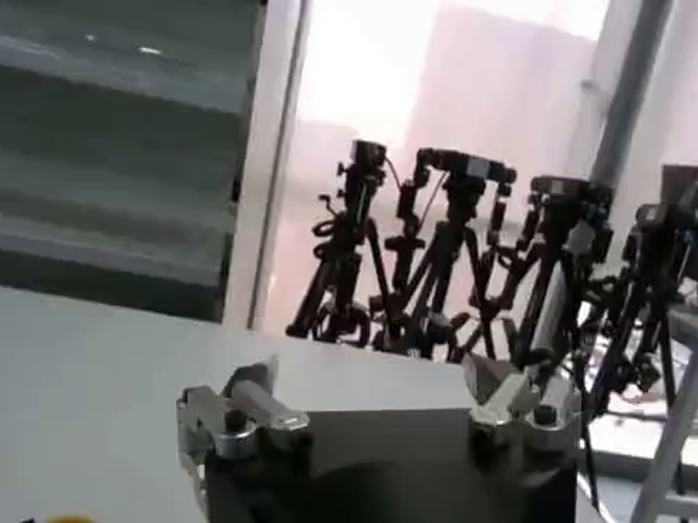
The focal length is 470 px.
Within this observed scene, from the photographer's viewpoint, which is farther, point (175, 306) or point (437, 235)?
point (175, 306)

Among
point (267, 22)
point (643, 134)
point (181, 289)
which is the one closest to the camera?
point (267, 22)

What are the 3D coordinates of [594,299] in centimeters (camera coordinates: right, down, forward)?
(60.9, 9.3, 114.1)

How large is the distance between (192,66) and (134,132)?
241 mm

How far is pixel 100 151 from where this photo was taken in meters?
1.302

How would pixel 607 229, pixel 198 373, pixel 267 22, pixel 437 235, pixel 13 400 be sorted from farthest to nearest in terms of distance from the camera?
1. pixel 437 235
2. pixel 607 229
3. pixel 267 22
4. pixel 198 373
5. pixel 13 400

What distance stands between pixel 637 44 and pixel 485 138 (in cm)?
56.4

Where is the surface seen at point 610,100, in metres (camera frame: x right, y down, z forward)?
(0.865, -0.533, 1.529)

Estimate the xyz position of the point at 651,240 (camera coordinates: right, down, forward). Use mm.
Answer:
(774, -53, 1171)

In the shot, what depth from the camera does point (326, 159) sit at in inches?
55.14

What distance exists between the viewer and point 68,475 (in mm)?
298

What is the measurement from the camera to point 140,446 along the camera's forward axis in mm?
337

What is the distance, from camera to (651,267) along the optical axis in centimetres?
117.2

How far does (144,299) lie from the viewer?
1.361 metres

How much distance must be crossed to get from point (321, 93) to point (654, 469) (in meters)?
1.399

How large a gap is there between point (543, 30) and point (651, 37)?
0.349 m

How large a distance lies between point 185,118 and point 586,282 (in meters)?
1.104

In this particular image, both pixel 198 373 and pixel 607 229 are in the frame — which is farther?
pixel 607 229

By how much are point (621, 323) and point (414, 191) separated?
26.48 inches

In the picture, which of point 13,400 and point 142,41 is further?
point 142,41

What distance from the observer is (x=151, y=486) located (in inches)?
11.87

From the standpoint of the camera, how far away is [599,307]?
1.193 metres

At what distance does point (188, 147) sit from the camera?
1.307m
